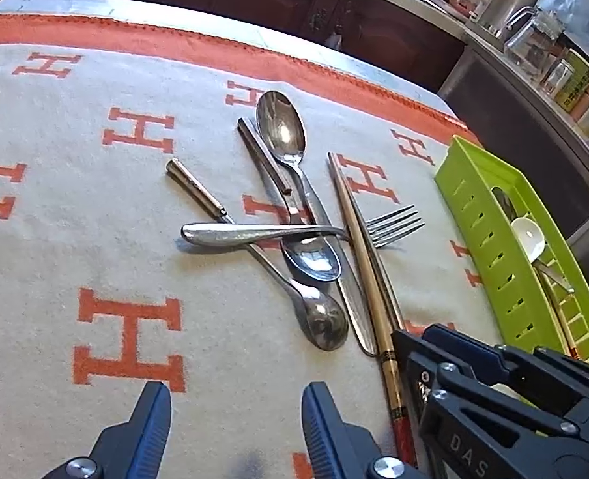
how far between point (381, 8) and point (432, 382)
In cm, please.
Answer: About 95.4 centimetres, straight-line.
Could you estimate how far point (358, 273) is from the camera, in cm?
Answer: It's about 23.4 centimetres away.
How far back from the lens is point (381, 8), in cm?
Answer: Roughly 85.7 centimetres from the viewpoint.
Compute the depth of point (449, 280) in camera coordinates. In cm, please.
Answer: Its depth is about 27.3 centimetres.
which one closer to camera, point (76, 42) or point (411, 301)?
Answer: Should be point (411, 301).
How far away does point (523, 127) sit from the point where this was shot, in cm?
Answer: Its depth is about 77.2 centimetres.
